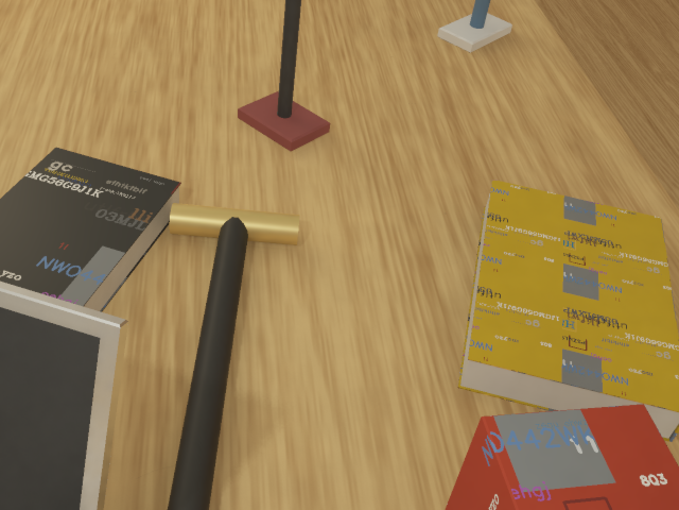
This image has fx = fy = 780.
Query: Next, the distance between the book at <572, 307> and the spot at <31, 408>. Use centimeters. Roughly is fine.
Result: Roughly 42 centimetres in a straight line.
Query: How far is the spot at <31, 408> from where the picture was taken in centimeters? Roughly is fine.
Result: That's 38 centimetres.
Query: Tell me the distance between the camera and the book at <572, 307>. Use centimeters. Roughly is fine.
Result: That's 62 centimetres.
Query: Which of these is closer to the viewer: the spot at <188, 328> or the spot at <220, 118>?
Result: Looks like the spot at <188, 328>.
Query: So how far away from us is the hammer at <216, 336> in this picture in centimeters? Roughly is fine.
Result: Its depth is about 57 centimetres.
Query: From where this photo was taken, how far away is the spot at <31, 175> in centimeters? Roughly is fine.
Result: Around 67 centimetres.
Query: Using depth, how far is the hammer at <216, 336> from the spot at <313, 508> in centimeters? Roughly is fine.
Result: It comes to 14 centimetres.
Query: I'd like the distance from the camera to the spot at <570, 310>. Use centimeters. Roughly is fine.
Result: Its depth is about 62 centimetres.
